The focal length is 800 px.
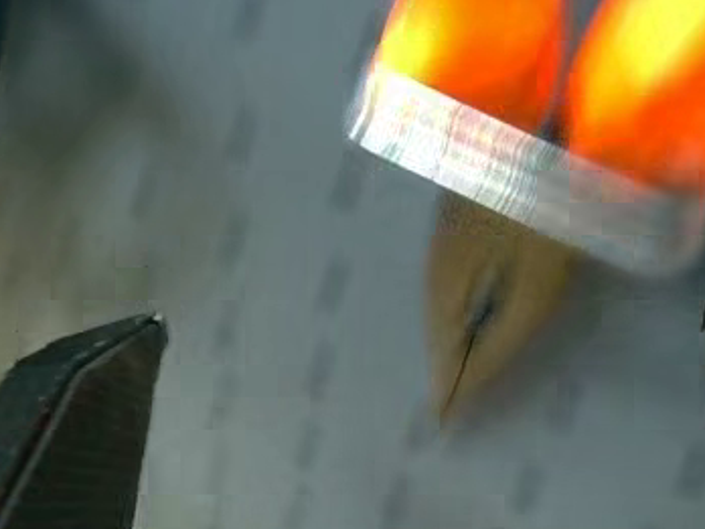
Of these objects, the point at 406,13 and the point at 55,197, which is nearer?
the point at 406,13

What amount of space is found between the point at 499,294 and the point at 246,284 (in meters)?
0.068

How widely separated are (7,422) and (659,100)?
2.96 inches

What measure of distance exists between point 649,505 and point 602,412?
23 mm

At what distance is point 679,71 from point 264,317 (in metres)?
0.109

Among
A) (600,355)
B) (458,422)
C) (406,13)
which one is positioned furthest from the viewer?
(458,422)

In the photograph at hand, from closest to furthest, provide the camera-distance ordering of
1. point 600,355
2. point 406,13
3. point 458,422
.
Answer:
1. point 406,13
2. point 600,355
3. point 458,422

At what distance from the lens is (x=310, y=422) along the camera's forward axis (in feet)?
0.608

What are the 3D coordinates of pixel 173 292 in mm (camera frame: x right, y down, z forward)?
(-41, 7, 185)

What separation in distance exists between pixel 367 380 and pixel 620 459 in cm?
5.3

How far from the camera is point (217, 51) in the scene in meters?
0.147

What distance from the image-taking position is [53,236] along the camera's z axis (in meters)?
0.197

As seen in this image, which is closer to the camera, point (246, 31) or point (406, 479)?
point (246, 31)

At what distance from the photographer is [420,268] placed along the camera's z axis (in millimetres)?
148

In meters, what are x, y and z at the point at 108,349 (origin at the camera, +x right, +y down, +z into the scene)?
(-0.027, 0.009, 0.087)

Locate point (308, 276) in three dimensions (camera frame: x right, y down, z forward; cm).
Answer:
(-0.9, 0.2, 16.3)

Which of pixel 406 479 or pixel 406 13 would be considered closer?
pixel 406 13

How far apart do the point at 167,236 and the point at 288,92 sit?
51 millimetres

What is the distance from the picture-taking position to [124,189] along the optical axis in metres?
0.176

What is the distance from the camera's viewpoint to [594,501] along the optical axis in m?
0.156

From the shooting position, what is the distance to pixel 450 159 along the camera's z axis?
10.2 cm

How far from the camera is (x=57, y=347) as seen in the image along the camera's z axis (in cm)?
8.7

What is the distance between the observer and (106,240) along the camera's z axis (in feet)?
0.613
